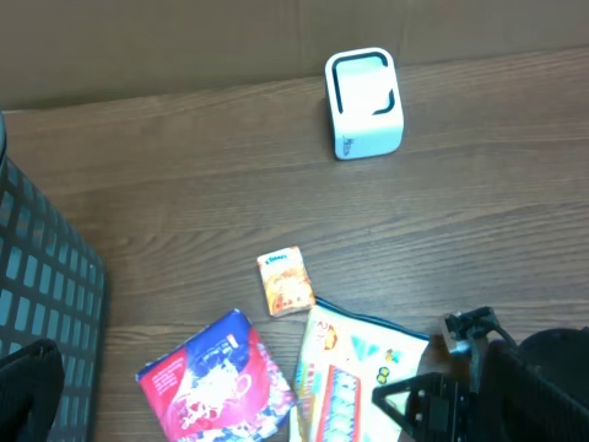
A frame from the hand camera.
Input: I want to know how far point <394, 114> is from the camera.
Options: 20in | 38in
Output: 20in
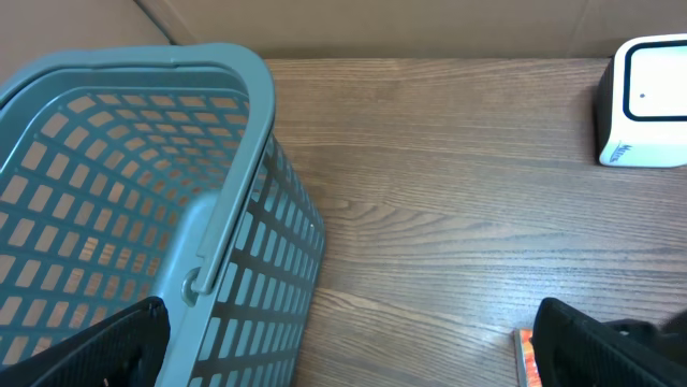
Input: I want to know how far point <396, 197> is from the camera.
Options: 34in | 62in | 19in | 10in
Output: 19in
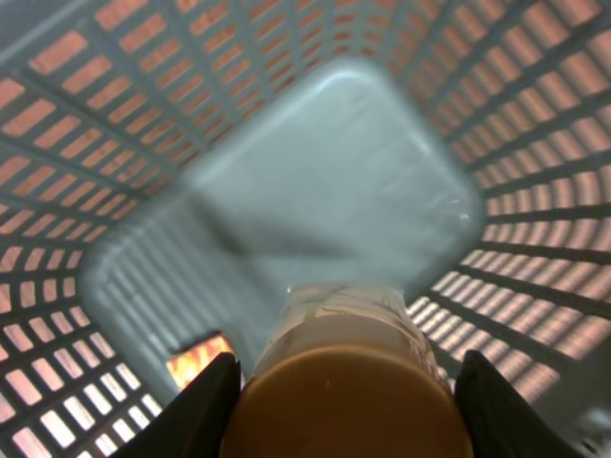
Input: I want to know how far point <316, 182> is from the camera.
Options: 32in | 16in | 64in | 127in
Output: 16in
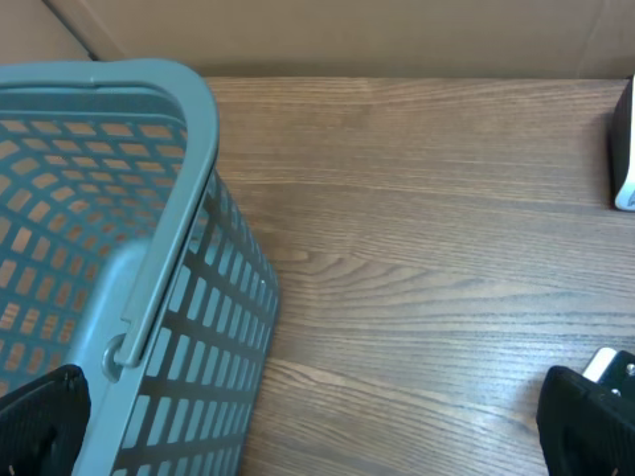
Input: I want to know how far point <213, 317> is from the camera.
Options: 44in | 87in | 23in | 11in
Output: 11in
